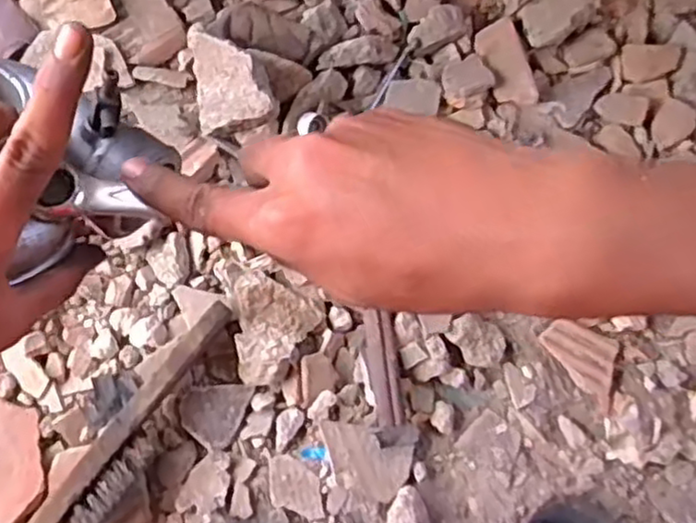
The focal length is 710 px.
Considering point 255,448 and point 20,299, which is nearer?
point 20,299

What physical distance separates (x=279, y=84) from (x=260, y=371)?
263 mm

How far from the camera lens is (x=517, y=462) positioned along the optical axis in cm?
64.9

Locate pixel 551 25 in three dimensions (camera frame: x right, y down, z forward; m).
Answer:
(0.193, -0.227, 0.688)

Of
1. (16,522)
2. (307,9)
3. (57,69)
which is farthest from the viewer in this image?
(307,9)

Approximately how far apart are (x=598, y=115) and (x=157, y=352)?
46.7 centimetres

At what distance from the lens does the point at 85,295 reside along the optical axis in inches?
25.12

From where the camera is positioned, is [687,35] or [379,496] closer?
[379,496]

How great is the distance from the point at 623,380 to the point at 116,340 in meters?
0.445

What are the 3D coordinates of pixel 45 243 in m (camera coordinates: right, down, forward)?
(-0.129, -0.008, 0.293)

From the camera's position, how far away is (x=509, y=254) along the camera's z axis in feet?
0.763

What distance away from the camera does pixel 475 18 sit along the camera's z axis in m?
0.709

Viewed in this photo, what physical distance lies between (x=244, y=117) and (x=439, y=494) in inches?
14.46

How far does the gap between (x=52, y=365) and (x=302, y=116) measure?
31.8 cm

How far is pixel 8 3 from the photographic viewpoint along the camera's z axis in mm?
650

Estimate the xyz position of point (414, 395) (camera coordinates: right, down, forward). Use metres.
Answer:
(0.055, 0.115, 0.648)

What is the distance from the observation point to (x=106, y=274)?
0.643 meters

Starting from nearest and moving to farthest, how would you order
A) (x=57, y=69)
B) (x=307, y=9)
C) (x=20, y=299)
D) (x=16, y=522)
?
(x=57, y=69)
(x=20, y=299)
(x=16, y=522)
(x=307, y=9)

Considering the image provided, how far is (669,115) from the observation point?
68.9 centimetres

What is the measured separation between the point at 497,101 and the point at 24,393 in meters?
0.515

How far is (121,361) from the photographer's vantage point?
24.66 inches

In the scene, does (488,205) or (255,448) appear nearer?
(488,205)

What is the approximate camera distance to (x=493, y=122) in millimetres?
691
